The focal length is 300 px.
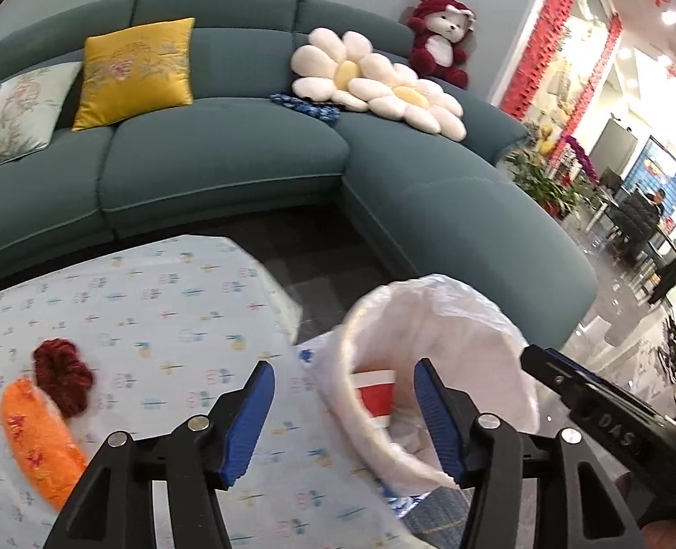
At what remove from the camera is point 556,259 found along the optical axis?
66.0 cm

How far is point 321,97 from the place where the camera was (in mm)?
1035

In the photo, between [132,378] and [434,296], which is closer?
[132,378]

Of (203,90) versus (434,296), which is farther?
(203,90)

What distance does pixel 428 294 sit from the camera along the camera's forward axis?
1.190 ft

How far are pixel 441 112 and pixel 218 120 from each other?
89.5 cm

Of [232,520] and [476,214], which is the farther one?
[476,214]

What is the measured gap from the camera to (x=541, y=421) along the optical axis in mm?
783

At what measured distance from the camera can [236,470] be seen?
6.5cm

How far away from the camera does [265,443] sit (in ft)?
0.715

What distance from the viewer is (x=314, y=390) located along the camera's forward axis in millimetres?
263

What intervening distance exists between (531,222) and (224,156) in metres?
0.873

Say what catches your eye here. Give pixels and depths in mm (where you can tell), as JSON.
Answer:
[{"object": "dark red scrunchie", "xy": [62, 372]}, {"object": "pale floral cloth", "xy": [162, 321], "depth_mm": 268}, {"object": "white plastic bag", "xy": [482, 340], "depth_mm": 356}, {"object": "orange pouch", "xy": [39, 448]}, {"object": "teal corner sofa", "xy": [225, 162], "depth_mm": 661}]

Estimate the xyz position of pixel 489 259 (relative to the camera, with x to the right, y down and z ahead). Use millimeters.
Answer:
(317, -35, 567)

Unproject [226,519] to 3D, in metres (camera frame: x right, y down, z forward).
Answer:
(-0.089, 0.191, 0.161)

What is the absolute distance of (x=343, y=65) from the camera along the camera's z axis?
42.10 inches

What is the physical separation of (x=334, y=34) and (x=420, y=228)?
1.056m

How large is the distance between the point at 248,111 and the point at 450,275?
0.748 m
